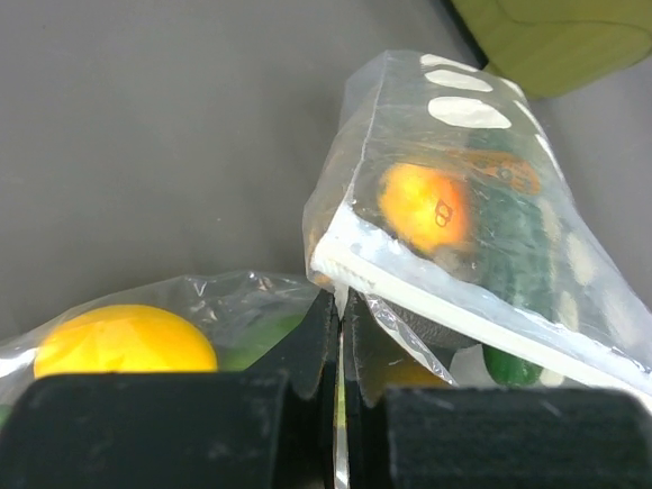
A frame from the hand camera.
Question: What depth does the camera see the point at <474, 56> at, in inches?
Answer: 15.2 inches

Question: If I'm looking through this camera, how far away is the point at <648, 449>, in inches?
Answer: 1.2 inches

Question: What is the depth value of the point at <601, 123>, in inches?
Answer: 17.0 inches

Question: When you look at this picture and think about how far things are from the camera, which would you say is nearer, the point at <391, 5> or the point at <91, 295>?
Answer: the point at <91, 295>

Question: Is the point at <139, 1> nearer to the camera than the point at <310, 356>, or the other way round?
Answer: the point at <310, 356>

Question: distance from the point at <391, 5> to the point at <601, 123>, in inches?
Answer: 9.7 inches

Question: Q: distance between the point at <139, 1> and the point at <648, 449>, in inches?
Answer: 13.7 inches

